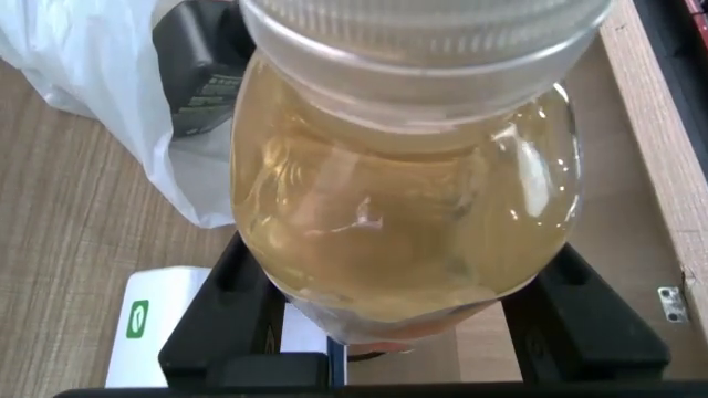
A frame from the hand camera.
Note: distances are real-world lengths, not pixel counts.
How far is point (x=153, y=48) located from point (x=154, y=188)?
10.2 centimetres.
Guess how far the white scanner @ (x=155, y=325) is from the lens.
16.0 centimetres.
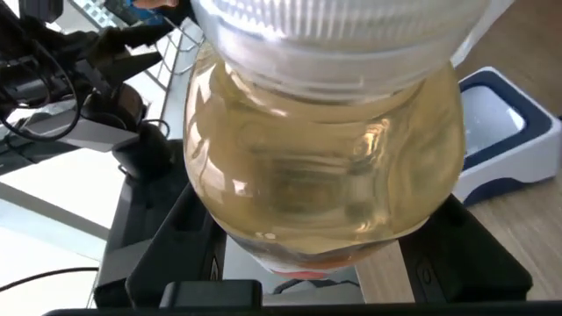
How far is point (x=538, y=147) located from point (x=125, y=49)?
48.9 centimetres.
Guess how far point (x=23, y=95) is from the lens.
38.1 centimetres.
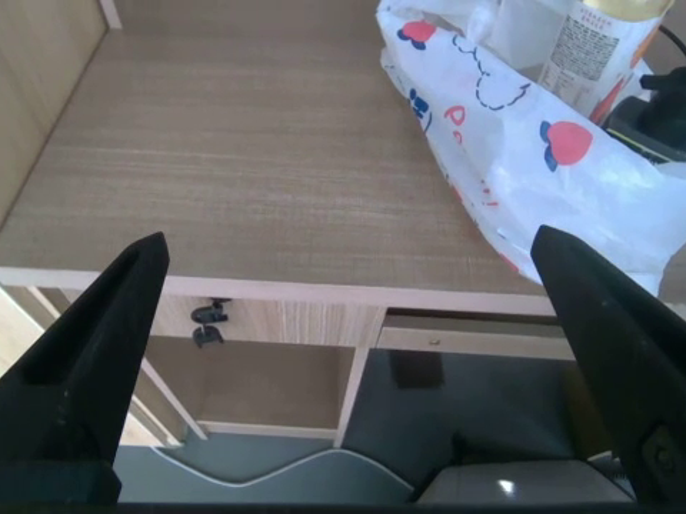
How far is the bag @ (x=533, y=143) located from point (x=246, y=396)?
71.2 centimetres.
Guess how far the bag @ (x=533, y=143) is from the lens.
29.3 centimetres.
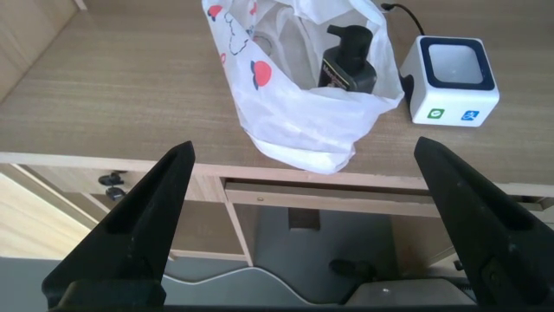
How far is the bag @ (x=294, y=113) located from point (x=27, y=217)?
63.0 centimetres.
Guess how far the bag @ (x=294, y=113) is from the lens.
27.8 centimetres.
